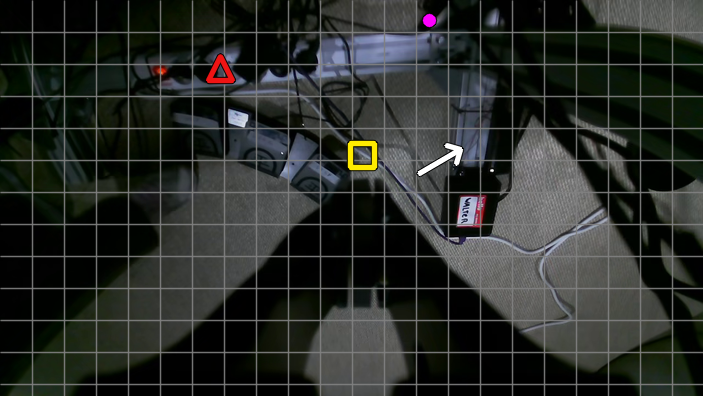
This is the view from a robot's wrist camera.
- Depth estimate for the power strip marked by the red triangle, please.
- 495 millimeters
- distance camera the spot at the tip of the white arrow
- 552 millimeters
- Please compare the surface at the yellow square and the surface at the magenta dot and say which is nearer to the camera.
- the surface at the magenta dot
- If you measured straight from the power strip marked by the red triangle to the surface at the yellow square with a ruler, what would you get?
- 309 millimeters
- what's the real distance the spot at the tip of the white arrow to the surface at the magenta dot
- 226 millimeters
